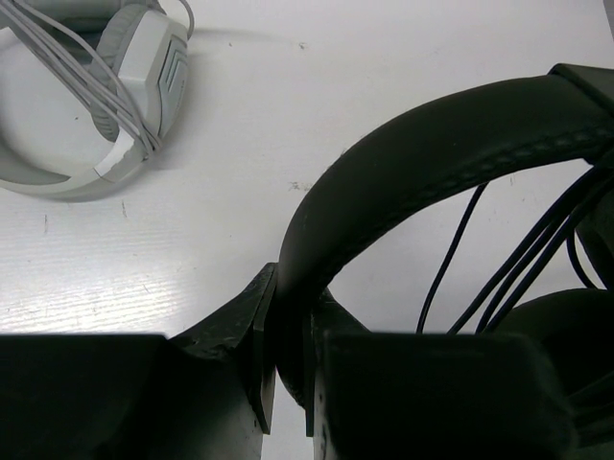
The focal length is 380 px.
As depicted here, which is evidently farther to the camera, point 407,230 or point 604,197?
point 407,230

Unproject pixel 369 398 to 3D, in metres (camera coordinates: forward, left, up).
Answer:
(0.034, -0.006, -0.015)

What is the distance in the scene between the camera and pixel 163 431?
3.8cm

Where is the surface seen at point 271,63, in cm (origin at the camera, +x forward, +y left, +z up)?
(41.5, 3.9, 18.8)

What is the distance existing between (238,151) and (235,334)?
13.03 inches

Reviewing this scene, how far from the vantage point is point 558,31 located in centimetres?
55.5

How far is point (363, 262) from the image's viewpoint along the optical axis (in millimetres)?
409

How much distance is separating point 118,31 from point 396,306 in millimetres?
358

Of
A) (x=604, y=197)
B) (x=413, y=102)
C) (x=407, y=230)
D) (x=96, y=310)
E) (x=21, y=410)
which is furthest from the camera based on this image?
(x=413, y=102)

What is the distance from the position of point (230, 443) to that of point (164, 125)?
0.313 m

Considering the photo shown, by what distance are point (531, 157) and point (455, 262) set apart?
390 mm

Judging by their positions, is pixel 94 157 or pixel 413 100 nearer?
pixel 94 157

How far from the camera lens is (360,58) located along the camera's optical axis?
448mm

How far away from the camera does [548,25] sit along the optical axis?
0.551 m

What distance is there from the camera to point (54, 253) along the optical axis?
327mm

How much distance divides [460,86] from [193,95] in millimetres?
336

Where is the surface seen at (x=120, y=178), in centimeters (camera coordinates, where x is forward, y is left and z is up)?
(32.4, 16.2, 4.7)

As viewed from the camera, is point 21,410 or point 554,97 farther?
point 554,97

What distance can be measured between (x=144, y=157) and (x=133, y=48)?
8.9cm

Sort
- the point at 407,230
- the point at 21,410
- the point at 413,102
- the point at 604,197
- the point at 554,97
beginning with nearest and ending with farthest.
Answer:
the point at 21,410 → the point at 554,97 → the point at 604,197 → the point at 407,230 → the point at 413,102

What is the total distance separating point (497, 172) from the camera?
0.079m

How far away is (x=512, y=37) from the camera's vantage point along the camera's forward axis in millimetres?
526

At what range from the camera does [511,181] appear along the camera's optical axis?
1.593 ft
